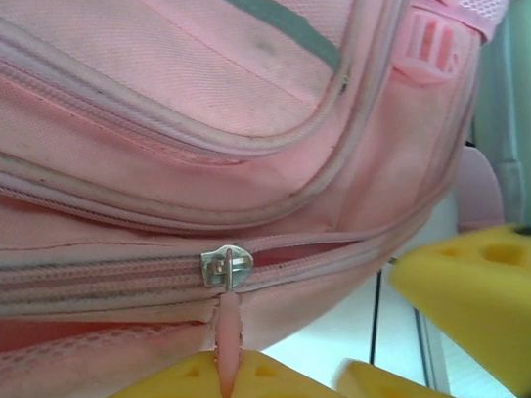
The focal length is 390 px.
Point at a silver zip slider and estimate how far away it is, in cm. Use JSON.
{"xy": [226, 266], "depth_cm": 10.7}
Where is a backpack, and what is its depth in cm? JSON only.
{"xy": [128, 160], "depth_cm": 11.1}
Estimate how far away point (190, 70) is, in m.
0.11
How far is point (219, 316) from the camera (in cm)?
9.2
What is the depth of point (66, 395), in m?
0.09
